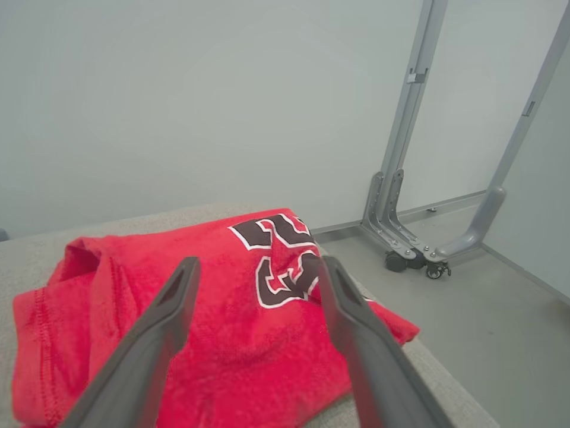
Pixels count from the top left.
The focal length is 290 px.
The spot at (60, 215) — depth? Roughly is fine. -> Around 57 centimeters
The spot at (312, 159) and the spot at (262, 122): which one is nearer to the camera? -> The spot at (262, 122)
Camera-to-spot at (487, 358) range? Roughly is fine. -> Around 87 centimeters
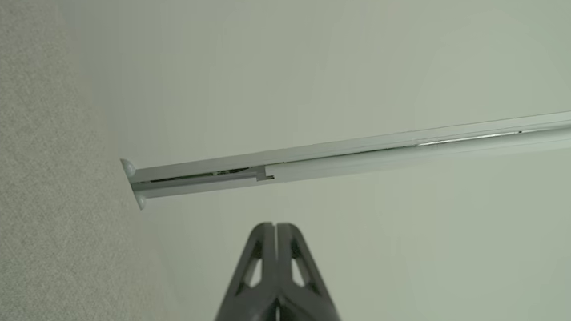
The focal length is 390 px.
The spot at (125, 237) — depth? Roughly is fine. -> Around 37 centimeters
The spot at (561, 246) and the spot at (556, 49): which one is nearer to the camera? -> The spot at (556, 49)
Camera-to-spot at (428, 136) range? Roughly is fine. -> Around 76 centimeters
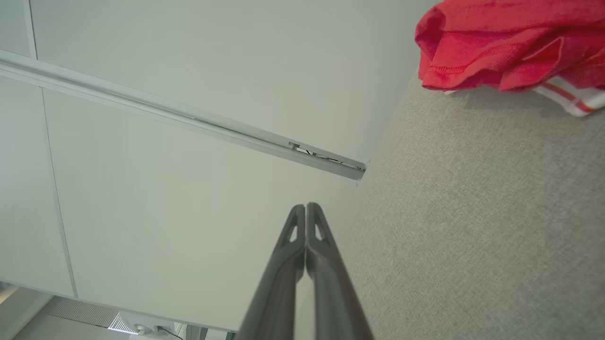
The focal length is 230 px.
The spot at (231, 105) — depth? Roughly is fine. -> Around 68 centimeters
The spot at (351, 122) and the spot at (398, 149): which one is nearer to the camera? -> The spot at (398, 149)
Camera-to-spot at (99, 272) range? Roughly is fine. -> Around 98 centimeters
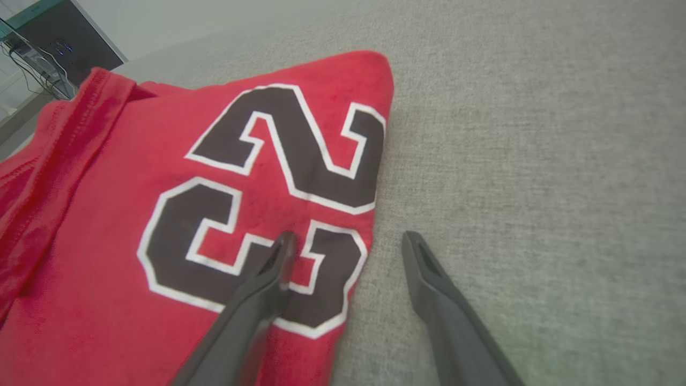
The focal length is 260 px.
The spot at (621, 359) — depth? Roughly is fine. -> Around 6 centimeters
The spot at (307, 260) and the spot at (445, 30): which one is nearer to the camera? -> The spot at (307, 260)
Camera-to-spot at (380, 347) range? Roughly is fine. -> Around 8 centimeters
